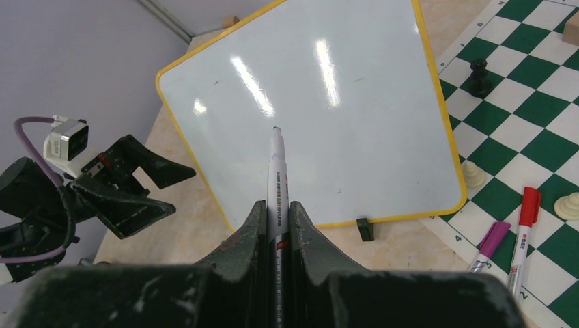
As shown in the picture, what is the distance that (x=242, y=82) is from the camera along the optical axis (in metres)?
0.357

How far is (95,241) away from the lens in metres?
0.811

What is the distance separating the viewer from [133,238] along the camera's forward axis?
0.688m

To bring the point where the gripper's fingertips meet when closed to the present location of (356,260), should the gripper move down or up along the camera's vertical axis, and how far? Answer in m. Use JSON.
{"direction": "down", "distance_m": 0.103}

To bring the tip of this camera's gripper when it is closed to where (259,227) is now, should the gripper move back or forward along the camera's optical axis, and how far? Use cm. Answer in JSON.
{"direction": "back", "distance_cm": 5.0}

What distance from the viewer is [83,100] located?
0.760 m

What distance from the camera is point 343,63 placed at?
30.1 cm

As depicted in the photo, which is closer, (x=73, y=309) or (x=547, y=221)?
(x=73, y=309)

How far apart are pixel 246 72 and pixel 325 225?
0.736ft

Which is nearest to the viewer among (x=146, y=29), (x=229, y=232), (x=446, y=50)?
(x=446, y=50)

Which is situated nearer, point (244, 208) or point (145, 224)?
point (145, 224)

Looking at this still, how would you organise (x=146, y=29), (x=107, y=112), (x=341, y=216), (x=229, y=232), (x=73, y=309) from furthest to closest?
(x=146, y=29)
(x=107, y=112)
(x=229, y=232)
(x=341, y=216)
(x=73, y=309)

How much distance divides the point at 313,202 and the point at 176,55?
31.43 inches

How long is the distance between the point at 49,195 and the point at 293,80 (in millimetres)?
369

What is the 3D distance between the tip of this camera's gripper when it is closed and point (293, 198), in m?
0.258

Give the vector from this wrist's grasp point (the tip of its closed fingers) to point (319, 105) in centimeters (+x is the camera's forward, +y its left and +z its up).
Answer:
(18.2, -3.8, 8.8)

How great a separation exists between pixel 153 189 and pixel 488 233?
2.212 ft

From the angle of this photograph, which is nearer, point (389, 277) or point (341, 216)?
point (389, 277)

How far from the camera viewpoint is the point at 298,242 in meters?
0.089

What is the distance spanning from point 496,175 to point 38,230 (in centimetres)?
58.9

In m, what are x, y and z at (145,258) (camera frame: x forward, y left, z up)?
(0.635, 0.313, -0.201)

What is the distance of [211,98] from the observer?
15.19 inches

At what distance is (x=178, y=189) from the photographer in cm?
65.9

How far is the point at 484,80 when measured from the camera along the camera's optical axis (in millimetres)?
364

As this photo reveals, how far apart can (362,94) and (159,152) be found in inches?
24.37

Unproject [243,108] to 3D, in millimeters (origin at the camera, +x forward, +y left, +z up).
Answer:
(373, 58, 73)

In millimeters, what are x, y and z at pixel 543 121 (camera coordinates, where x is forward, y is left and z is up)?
(325, -283, 49)
